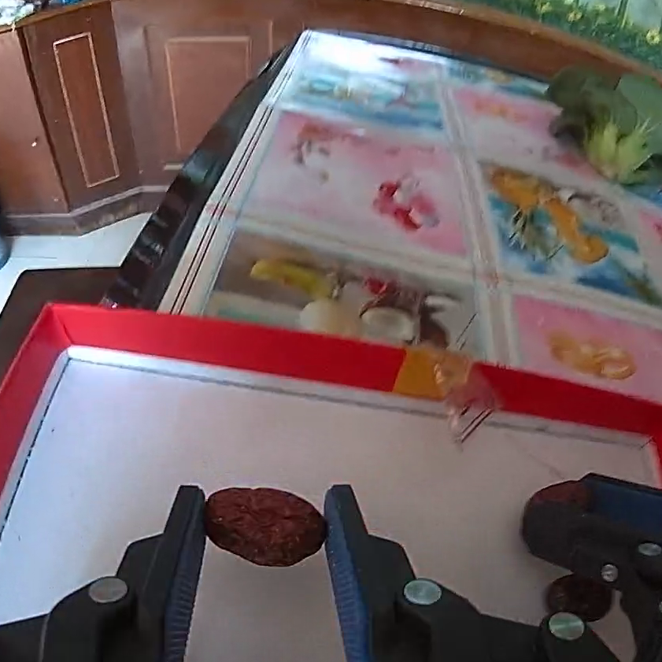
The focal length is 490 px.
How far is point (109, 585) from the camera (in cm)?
7.5
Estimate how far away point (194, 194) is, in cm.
25.1
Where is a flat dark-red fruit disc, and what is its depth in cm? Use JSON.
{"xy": [265, 527], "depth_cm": 10.9}
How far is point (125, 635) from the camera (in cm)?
6.8
